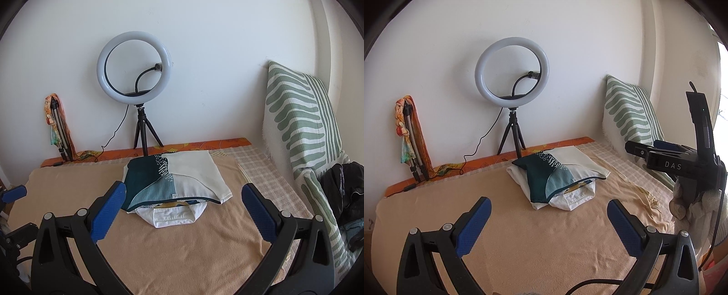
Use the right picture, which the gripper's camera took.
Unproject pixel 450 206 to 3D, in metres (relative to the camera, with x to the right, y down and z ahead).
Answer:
(-0.281, 0.148, 0.314)

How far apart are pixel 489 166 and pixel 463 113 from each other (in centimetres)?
22.5

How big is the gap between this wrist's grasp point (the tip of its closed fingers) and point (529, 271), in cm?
21.8

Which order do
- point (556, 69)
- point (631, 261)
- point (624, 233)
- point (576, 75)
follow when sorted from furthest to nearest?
point (576, 75) > point (556, 69) > point (631, 261) > point (624, 233)

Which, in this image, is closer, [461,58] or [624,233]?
[624,233]

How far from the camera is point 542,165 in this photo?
44.0cm

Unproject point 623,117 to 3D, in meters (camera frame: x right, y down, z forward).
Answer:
(0.413, -0.211, 0.655)

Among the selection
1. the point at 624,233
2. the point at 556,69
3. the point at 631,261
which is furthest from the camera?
the point at 556,69

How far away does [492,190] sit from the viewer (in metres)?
0.40

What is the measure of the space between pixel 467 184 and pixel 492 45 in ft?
1.47

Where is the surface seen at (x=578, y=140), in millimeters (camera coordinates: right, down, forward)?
(174, -89, 773)

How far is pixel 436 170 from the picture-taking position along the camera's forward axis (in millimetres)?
431

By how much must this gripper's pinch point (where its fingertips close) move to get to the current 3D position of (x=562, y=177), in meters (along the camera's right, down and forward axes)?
(0.045, 0.028, 0.271)

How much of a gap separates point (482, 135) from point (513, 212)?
33.3 centimetres

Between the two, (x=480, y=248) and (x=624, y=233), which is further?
(x=480, y=248)

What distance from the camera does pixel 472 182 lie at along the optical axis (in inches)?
16.37

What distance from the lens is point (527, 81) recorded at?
1.572ft

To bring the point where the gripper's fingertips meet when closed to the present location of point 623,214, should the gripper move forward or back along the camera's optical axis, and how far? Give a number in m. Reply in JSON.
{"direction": "back", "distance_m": 0.056}

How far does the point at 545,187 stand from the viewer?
356mm

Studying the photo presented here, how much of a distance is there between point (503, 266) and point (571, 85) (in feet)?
2.35

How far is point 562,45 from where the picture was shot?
462 mm

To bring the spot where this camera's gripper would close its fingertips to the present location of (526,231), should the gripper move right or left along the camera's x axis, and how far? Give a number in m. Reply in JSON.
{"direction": "left", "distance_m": 0.050}

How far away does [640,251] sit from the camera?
4.6 centimetres

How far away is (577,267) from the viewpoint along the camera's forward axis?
220 mm

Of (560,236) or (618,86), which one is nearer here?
(560,236)

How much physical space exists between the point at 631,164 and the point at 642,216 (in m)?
0.32

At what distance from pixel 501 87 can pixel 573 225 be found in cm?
50.8
